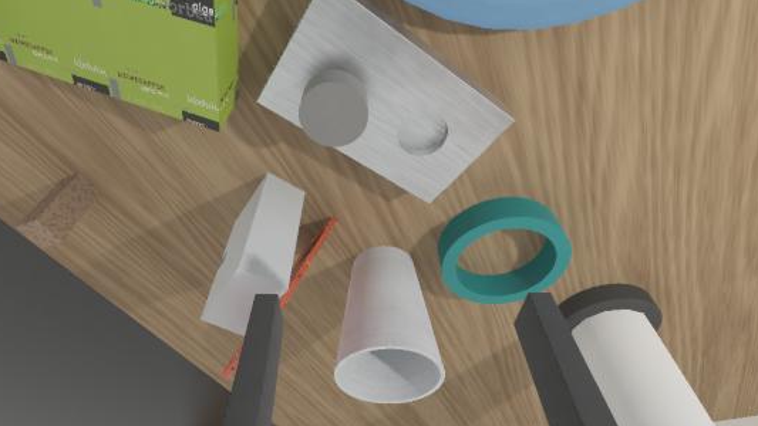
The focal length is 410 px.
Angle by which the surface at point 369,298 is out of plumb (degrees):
7
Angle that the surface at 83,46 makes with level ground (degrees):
17
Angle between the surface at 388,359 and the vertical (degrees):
7
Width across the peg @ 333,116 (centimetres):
3.8
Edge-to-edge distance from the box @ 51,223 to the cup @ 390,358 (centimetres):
20.1
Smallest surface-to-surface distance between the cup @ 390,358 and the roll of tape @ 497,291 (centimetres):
2.0
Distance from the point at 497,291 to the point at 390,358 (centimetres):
10.8
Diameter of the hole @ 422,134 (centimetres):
3.0
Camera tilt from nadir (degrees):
39
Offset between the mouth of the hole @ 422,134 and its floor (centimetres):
0.7
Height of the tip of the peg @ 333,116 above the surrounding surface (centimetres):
1.8
